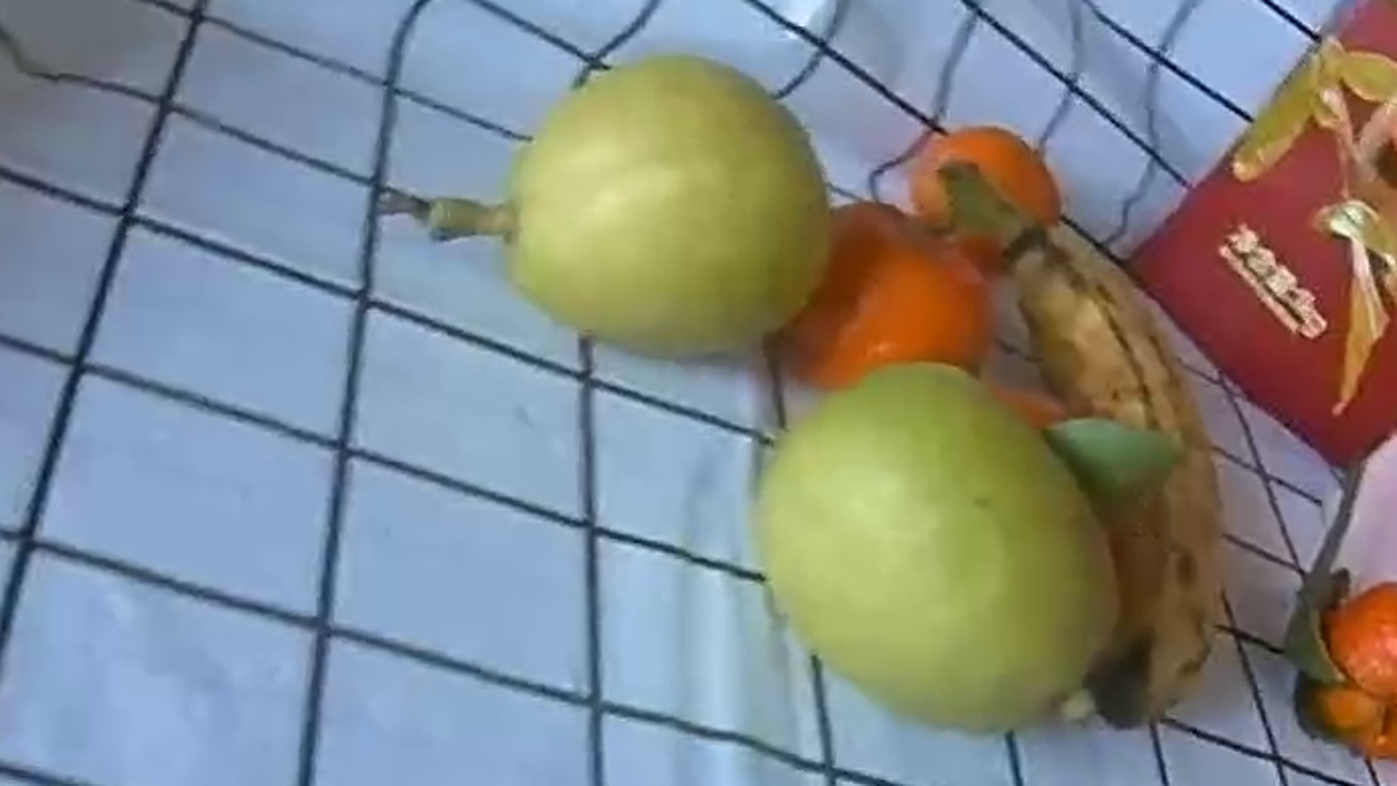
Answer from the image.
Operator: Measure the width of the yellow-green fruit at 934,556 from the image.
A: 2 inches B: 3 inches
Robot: B
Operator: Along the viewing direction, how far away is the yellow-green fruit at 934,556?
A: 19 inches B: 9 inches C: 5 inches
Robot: B
